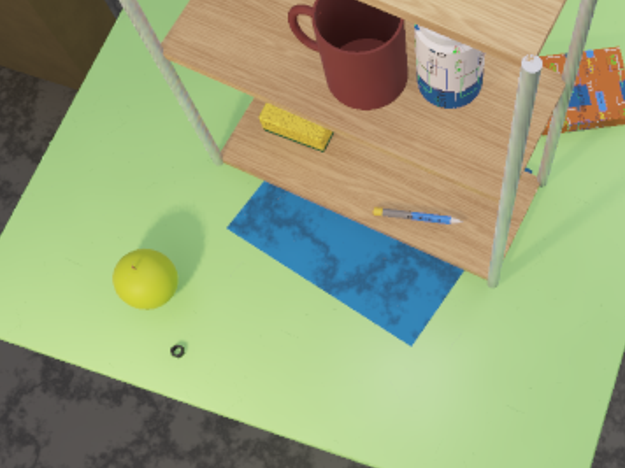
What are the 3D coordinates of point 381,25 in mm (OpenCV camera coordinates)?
(78, -226, 901)

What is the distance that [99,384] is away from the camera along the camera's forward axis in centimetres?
192.4

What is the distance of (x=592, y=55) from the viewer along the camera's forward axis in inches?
45.70

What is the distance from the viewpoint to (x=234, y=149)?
119.6cm

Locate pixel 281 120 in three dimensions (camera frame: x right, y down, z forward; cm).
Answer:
(-3.9, -15.7, 116.2)

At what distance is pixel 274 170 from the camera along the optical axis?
117.4 centimetres

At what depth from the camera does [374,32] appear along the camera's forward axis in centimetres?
91.9

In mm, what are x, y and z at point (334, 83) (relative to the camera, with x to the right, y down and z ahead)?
(26, -159, 881)

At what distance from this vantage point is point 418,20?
642 millimetres

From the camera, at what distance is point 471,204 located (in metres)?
1.109

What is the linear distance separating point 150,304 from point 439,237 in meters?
0.392

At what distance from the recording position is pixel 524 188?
1.106 metres

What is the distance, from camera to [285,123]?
115.9 cm
